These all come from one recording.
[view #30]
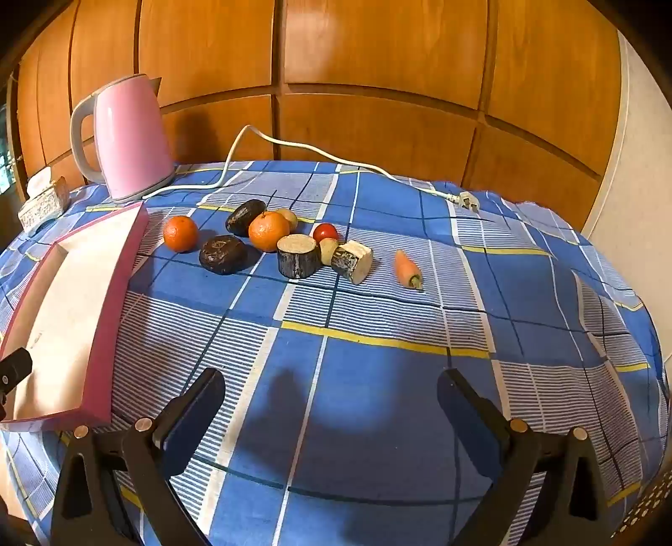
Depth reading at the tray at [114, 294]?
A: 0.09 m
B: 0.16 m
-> B
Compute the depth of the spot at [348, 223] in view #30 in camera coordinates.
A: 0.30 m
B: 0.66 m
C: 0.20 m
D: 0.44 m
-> A
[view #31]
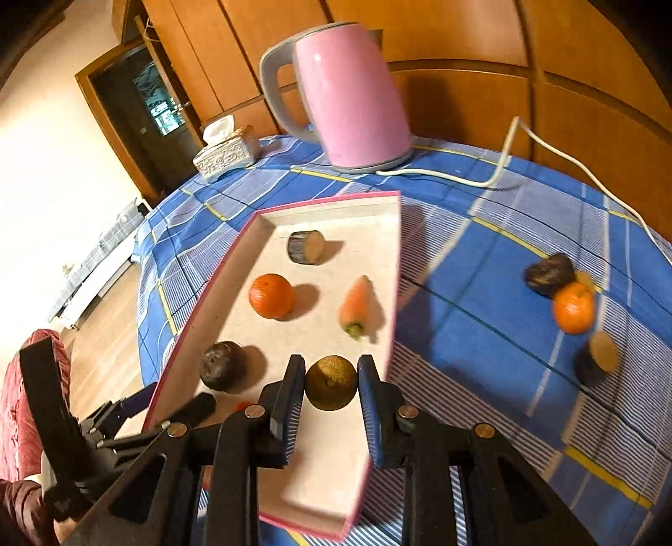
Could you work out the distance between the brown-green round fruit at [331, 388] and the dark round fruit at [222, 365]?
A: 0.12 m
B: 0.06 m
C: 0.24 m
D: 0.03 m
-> A
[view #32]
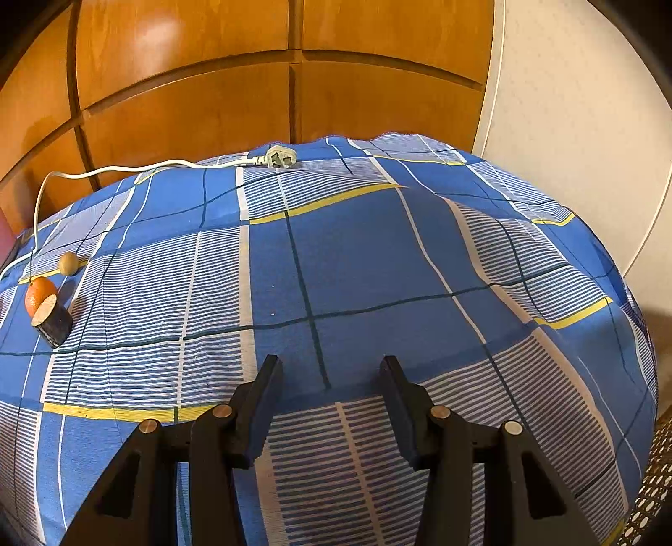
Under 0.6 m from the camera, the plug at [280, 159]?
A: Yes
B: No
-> A
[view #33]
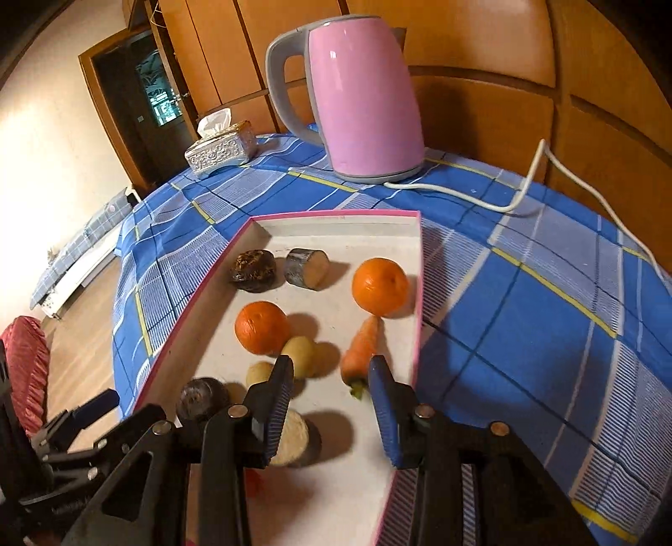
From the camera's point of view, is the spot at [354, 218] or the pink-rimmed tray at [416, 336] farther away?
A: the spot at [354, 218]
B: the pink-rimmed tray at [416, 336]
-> A
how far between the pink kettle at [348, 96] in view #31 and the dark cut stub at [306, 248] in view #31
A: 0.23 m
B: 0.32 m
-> A
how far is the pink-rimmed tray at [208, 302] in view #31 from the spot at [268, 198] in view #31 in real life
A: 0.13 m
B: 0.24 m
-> B
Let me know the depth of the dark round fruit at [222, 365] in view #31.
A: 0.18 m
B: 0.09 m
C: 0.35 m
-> A
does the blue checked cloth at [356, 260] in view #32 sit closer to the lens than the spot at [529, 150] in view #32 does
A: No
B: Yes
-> B
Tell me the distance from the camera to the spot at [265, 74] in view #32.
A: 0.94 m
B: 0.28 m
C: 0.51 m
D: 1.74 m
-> B
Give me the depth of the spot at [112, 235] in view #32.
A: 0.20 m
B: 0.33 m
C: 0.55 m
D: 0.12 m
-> A
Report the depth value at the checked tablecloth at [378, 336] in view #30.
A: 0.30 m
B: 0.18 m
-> B
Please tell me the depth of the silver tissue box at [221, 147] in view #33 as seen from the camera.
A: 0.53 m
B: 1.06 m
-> A
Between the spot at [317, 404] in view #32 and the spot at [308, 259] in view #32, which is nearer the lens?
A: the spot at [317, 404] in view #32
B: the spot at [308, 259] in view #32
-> A
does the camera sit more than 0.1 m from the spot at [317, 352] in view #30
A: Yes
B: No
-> A
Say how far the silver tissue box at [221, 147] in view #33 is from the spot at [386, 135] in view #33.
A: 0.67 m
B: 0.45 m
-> B
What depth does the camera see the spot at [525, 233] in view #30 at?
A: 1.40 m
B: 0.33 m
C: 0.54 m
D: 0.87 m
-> B
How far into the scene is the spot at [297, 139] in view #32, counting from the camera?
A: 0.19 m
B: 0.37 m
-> B
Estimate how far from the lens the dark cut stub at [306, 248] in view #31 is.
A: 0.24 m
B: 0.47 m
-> A
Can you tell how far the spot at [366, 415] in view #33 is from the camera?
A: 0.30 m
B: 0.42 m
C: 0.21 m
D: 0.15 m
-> D
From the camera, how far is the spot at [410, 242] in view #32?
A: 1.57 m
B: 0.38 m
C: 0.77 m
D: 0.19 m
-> D
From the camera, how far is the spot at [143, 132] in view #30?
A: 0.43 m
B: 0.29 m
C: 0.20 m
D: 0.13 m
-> B
